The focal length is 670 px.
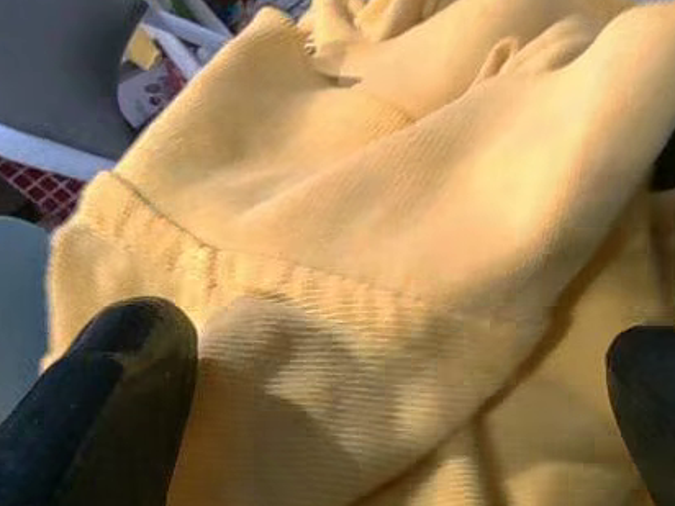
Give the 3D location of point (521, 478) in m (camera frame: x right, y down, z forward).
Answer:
(0.029, 0.036, 0.101)

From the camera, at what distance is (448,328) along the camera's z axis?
9.9 centimetres

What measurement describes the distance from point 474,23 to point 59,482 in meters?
0.145

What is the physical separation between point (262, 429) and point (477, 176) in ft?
0.179

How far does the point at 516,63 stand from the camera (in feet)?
0.437

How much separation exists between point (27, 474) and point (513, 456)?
0.233 ft

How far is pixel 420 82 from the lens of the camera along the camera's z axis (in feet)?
0.543

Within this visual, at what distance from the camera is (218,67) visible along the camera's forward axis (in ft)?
0.564

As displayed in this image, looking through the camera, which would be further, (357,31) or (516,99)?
(357,31)

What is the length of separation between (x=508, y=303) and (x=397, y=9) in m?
0.148

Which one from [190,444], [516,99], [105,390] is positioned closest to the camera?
[105,390]

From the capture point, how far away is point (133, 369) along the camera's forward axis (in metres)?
0.078

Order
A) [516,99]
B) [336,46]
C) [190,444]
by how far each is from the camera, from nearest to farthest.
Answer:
[190,444] → [516,99] → [336,46]

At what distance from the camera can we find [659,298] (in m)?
0.112

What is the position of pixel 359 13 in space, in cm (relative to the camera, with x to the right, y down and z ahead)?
(0.8, -8.2, 23.5)

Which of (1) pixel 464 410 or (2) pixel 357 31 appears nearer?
(1) pixel 464 410

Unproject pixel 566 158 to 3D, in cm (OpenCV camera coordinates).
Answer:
(3.5, -1.5, 10.2)

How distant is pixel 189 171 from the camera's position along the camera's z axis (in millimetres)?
145

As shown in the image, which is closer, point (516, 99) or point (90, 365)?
point (90, 365)

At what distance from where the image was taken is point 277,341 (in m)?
0.102

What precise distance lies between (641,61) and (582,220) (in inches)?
1.14

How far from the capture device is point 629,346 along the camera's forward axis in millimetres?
91
